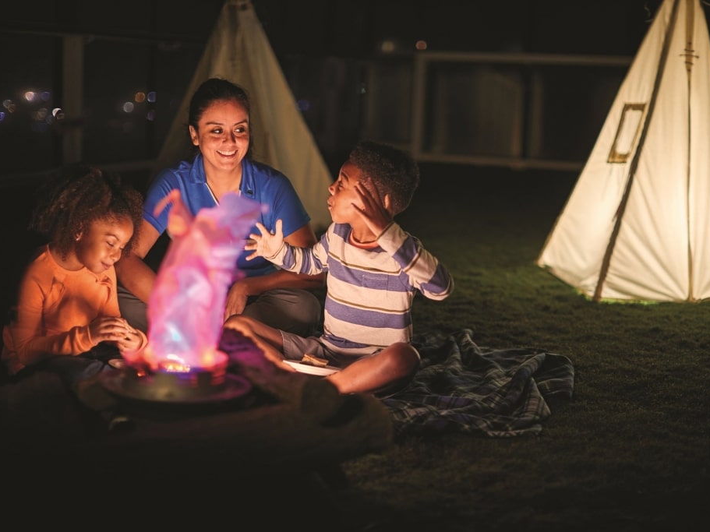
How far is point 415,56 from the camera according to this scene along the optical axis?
1865 centimetres

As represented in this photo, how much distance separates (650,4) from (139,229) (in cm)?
1398

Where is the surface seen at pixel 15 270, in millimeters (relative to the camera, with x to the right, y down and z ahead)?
(-1425, 20, 4015)

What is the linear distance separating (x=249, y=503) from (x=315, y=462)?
0.83ft

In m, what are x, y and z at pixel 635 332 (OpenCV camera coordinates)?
(1.82, 0.43, 6.17)

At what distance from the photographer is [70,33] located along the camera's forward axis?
35.0 ft

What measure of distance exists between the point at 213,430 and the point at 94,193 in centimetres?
146

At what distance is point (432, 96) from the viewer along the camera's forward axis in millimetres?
18981

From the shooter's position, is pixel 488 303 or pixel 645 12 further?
pixel 645 12

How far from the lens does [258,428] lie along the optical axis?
3.05 metres

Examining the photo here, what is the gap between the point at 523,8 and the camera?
1818 centimetres

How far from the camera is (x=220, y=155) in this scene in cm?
490

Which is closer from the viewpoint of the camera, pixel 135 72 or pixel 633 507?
pixel 633 507

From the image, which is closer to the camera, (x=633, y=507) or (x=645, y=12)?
(x=633, y=507)

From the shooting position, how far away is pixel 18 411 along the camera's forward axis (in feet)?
9.93

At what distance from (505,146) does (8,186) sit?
11.2m

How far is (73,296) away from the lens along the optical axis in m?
4.06

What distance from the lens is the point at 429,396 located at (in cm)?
443

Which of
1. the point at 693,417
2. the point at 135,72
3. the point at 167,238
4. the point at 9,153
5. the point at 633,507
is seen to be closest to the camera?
the point at 633,507

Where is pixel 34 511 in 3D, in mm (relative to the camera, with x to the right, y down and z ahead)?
(-1042, 799, 3108)

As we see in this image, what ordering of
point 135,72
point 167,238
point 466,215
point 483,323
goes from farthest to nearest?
point 135,72, point 466,215, point 167,238, point 483,323

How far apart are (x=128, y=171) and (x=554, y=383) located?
356 inches

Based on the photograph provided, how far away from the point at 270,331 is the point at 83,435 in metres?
1.62
